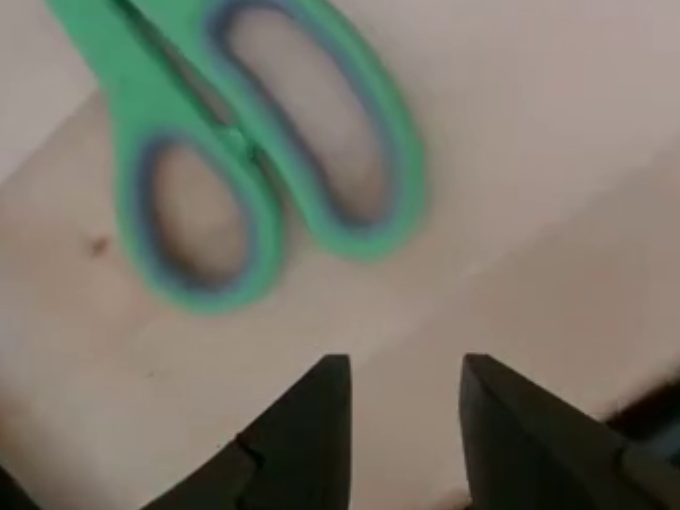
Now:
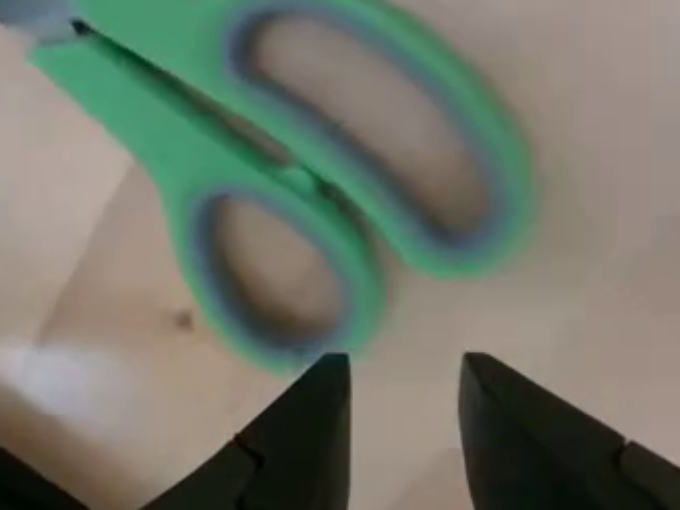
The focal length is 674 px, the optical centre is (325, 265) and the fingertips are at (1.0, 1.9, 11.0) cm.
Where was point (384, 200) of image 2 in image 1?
[304, 178]
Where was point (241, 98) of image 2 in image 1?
[209, 62]
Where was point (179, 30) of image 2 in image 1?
out of view
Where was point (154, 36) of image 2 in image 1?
out of view
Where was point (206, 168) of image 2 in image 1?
[161, 111]
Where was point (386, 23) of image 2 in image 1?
[338, 32]
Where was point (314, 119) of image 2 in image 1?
[262, 96]
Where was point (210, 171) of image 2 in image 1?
[164, 114]
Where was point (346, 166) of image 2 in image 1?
[279, 141]
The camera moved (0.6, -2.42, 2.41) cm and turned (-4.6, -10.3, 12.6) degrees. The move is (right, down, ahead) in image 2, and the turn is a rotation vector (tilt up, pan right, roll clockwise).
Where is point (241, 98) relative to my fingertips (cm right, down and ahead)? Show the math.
Same point in image 1: (209, 62)
Lens distortion: small
With the camera's turn undone = (209, 62) rotated by (4.6, 10.3, -12.6) degrees = (281, 24)
Parallax in y = 24 - 98 = -74 px
Pixels from centre = 24 - 265 = -241 px
Depth = (focal length * move down - pixels from centre * move ahead) / parallax = (674 * (-2.42) - (-241) * 2.41) / (-74) = (-1631.08 - (-580.81)) / (-74) = -1050.27 / (-74) = 14.2 cm
Right of the camera = (x - centre x) * depth / focal length = (241 - 325) * 14.2 / 674 = -1.8 cm
Down from the camera = (y - centre y) * depth / focal length = (98 - 265) * 14.2 / 674 = -3.5 cm
From the fingertips = (right, down, depth) - fingertips = (-1.8, -3.5, 14.2) - (1.0, 1.9, 11.0) = (-2.8, -5.4, 3.2) cm
Would the fingertips close on that exact spot? no
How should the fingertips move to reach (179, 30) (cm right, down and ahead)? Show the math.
Same point in image 1: out of view, so can't triangulate
Estimated depth: about 13.3 cm
Right of the camera = (x - centre x) * depth / focal length = (179 - 325) * 13.3 / 674 = -2.9 cm
Down from the camera = (y - centre y) * depth / focal length = (30 - 265) * 13.3 / 674 = -4.6 cm
From the fingertips = (right, down, depth) - fingertips = (-2.9, -4.6, 13.3) - (1.0, 1.9, 11.0) = (-3.9, -6.5, 2.3) cm
Would the fingertips close on that exact spot? no
